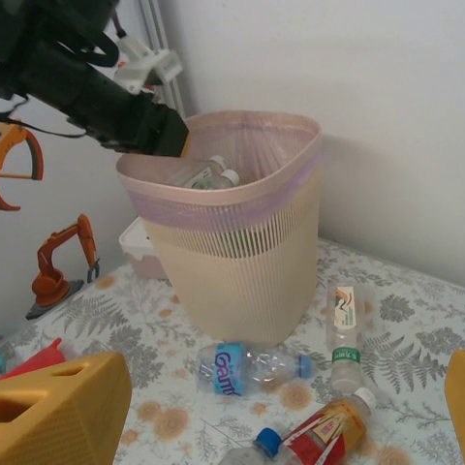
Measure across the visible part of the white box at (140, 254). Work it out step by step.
Actual size ≈ 11.2 cm
Endpoints: (128, 227), (151, 278)
Apparent size = √((151 − 128)² + (278 − 227)²) = 56 px
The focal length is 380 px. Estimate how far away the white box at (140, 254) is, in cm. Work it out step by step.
Distance from the camera = focal length × actual size / apparent size = 380 × 11.2 / 56 = 76.0 cm
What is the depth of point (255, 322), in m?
0.551
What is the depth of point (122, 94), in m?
0.389
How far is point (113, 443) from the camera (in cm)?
8.8
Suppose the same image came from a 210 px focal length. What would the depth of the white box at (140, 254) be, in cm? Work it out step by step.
Distance from the camera = focal length × actual size / apparent size = 210 × 11.2 / 56 = 42.0 cm
